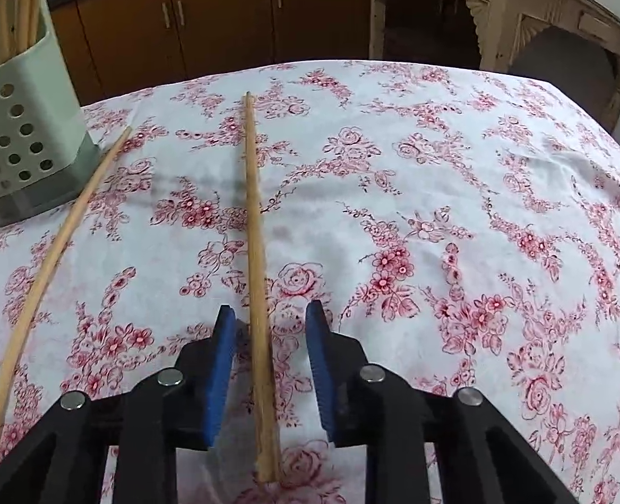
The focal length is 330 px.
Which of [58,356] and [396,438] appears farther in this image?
[58,356]

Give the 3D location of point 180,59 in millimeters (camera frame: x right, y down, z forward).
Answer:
(-504, -771, 1075)

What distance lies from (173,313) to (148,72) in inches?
53.02

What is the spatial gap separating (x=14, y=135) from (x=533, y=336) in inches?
11.79

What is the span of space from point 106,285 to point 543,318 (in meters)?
0.219

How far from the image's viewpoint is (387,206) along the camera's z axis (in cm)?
17.5

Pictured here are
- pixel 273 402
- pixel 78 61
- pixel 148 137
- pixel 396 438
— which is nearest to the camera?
pixel 396 438

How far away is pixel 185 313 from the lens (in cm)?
13.2

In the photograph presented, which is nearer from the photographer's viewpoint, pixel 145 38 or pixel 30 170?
pixel 30 170

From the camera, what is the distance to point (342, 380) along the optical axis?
0.081 m

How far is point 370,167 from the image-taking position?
195mm

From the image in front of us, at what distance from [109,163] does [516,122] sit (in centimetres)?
35.5

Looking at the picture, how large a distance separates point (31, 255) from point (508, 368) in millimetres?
260

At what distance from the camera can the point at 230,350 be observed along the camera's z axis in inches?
4.04

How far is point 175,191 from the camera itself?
17.9 centimetres

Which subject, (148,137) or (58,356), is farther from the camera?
(148,137)

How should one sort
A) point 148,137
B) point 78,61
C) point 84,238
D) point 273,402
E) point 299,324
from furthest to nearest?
point 78,61 > point 148,137 > point 84,238 > point 299,324 > point 273,402

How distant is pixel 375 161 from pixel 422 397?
0.154 m

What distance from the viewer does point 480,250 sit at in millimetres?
157

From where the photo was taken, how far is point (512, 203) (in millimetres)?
182

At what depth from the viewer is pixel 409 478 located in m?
0.049

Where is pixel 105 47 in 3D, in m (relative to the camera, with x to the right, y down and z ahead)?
(-0.787, -0.808, 0.915)

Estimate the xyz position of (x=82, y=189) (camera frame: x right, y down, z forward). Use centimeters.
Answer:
(-15.0, -4.0, 17.6)
